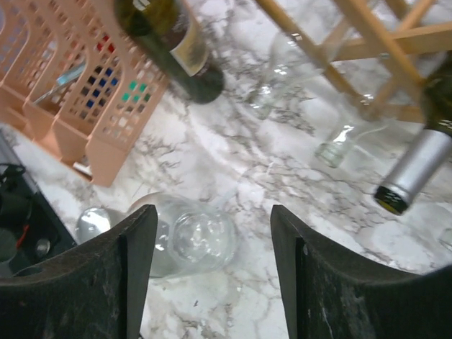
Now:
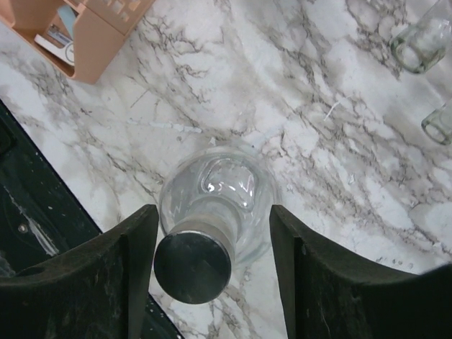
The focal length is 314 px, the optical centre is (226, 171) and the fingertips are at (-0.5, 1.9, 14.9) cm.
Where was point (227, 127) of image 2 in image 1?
[196, 198]
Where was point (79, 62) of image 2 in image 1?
[94, 172]
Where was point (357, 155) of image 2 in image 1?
[297, 198]
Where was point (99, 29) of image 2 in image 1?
[104, 149]
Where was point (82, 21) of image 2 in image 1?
[91, 145]
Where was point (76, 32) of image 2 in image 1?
[89, 152]
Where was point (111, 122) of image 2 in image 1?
[120, 210]
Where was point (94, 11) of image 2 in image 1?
[99, 138]
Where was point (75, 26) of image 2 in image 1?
[87, 149]
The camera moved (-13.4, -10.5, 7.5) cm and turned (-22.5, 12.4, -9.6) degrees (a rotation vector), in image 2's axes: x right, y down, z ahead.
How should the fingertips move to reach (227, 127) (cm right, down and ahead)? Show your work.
Match in image 1: (196, 198)
Lens distortion: small
With the camera's turn undone = (196, 198) rotated by (22.5, -12.4, 9.6) degrees = (127, 57)
Parallax in x = 127 - 227 = -100 px
Pixels from centre = 127 - 226 = -99 px
Depth = (focal length * move right - pixels from centre * move ahead) / parallax = (314 * (-13.4) - (-99) * 7.5) / (-100) = (-4207.6 - (-742.5)) / (-100) = -3465.1 / (-100) = 34.7 cm
Right of the camera = (x - centre x) * depth / focal length = (227 - 226) * 34.7 / 314 = 0.1 cm
Down from the camera = (y - centre y) * depth / focal length = (127 - 171) * 34.7 / 314 = -4.9 cm
From the fingertips = (right, down, depth) - fingertips = (0.1, -4.9, 34.7) - (-0.5, 1.9, 14.9) = (0.6, -6.8, 19.8) cm
Between the fingers? no
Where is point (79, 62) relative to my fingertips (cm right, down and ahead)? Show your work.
Match in image 1: (94, 172)
Lens distortion: small
With the camera's turn undone = (94, 172) rotated by (22.5, -12.4, 9.6) degrees = (-2, -3)
Parallax in x = -2 - 79 = -81 px
Pixels from centre = -2 - 226 = -228 px
Depth = (focal length * move right - pixels from centre * move ahead) / parallax = (314 * (-13.4) - (-228) * 7.5) / (-81) = (-4207.6 - (-1710)) / (-81) = -2497.6 / (-81) = 30.8 cm
Right of the camera ≈ -14.6 cm
Down from the camera ≈ -10.8 cm
From the fingertips = (right, down, depth) - fingertips = (-14.6, -10.8, 30.8) - (-0.5, 1.9, 14.9) = (-14.1, -12.7, 15.9) cm
Between the fingers? no
